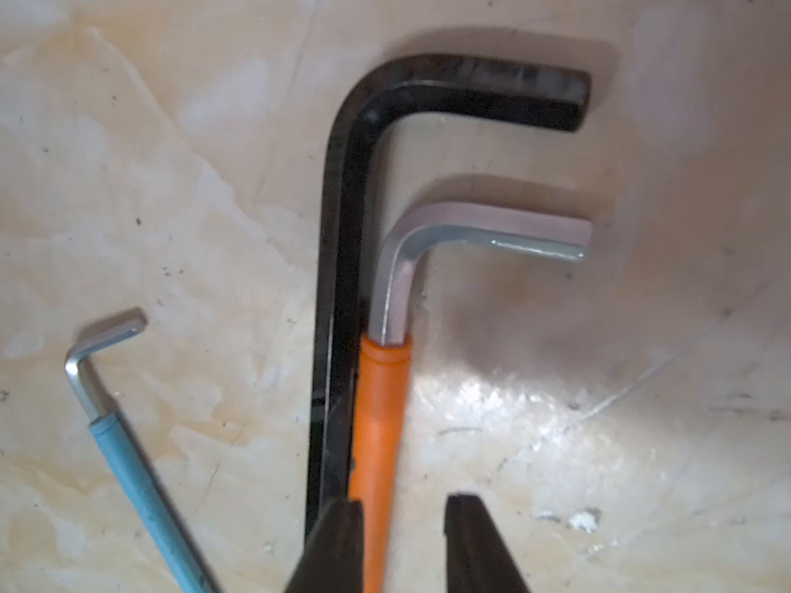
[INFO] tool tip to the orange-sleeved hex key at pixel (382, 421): 2.7 centimeters.
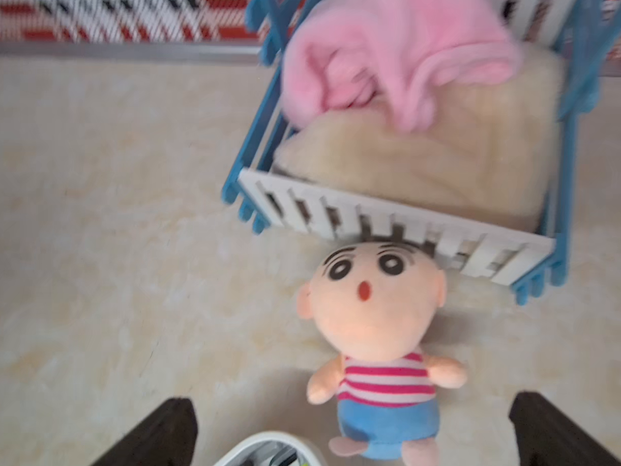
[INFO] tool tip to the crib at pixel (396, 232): 23.9 centimeters.
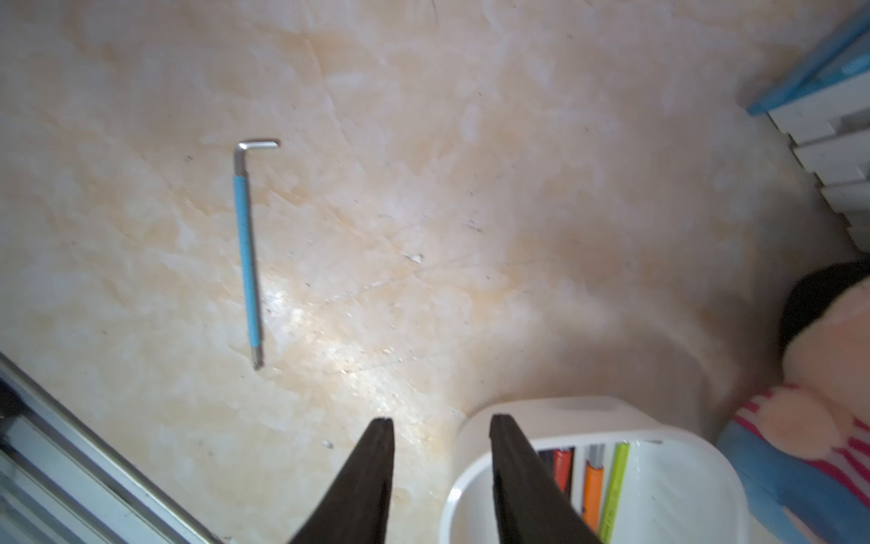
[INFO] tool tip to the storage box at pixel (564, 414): 12.8 centimeters.
